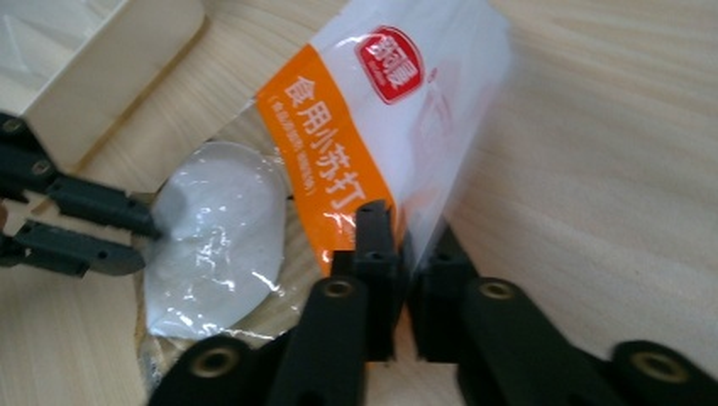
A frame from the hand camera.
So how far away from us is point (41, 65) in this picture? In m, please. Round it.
0.33 m
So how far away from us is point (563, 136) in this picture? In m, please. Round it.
0.14 m
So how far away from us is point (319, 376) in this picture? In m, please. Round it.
0.05 m
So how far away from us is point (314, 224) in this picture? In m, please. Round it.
0.12 m
